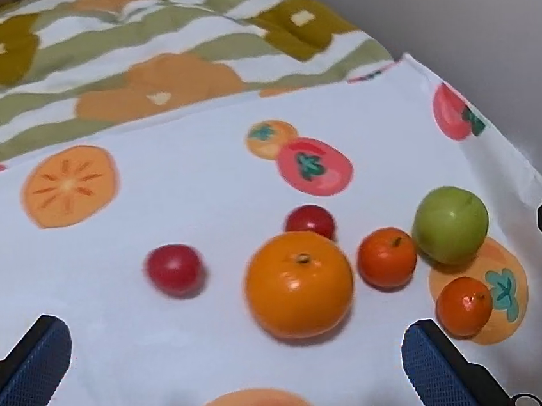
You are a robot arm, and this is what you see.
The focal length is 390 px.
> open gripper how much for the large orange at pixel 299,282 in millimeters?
Approx. 58 mm.
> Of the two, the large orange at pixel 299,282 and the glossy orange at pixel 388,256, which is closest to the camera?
The large orange.
